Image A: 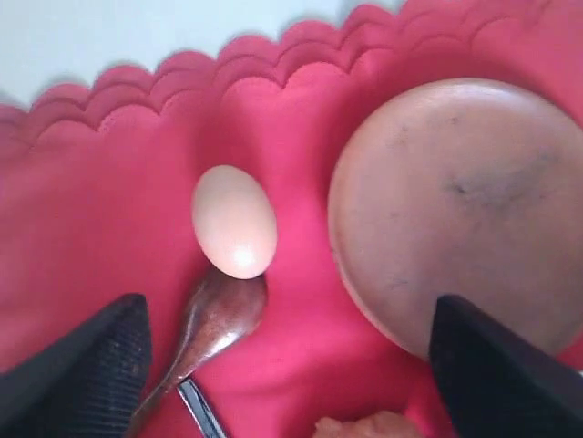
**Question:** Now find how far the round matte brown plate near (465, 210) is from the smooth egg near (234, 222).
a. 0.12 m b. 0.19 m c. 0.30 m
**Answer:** a. 0.12 m

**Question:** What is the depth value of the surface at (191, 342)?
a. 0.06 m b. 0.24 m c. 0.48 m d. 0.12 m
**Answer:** b. 0.24 m

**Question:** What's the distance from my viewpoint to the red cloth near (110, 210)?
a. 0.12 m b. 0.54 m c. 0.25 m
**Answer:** c. 0.25 m

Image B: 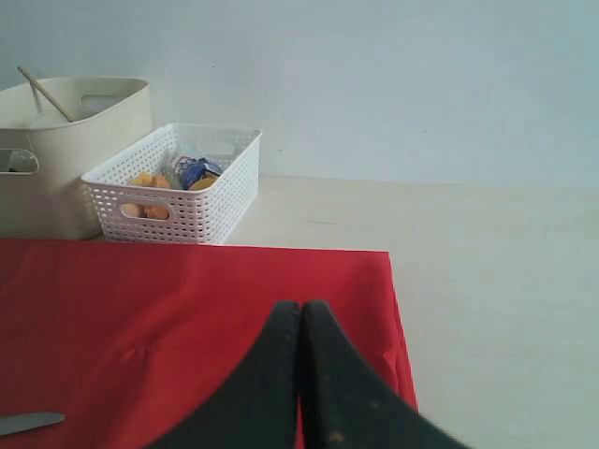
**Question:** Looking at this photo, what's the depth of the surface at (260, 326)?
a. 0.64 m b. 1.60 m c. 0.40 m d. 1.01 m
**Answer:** c. 0.40 m

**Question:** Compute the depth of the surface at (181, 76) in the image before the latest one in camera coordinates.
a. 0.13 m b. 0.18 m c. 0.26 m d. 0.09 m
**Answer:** c. 0.26 m

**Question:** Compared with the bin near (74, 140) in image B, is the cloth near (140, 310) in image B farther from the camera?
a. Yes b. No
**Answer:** b. No

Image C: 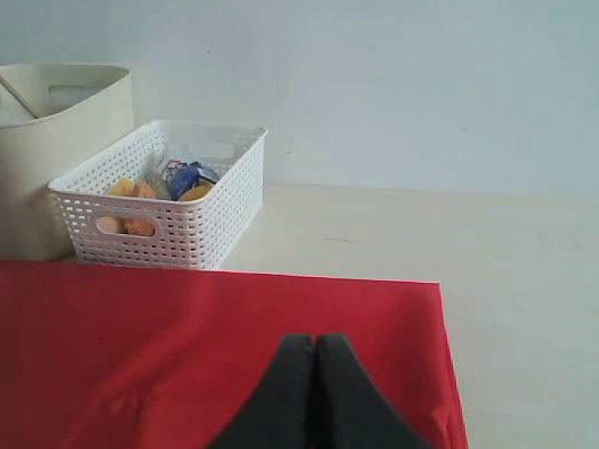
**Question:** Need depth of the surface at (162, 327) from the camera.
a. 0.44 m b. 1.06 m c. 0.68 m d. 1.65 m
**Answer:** a. 0.44 m

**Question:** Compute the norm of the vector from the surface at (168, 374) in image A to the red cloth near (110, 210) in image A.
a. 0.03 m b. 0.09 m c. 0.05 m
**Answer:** b. 0.09 m

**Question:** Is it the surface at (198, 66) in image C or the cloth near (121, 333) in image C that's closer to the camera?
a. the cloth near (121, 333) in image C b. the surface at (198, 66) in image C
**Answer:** a. the cloth near (121, 333) in image C

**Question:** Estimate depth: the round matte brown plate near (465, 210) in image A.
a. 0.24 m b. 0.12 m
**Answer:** a. 0.24 m

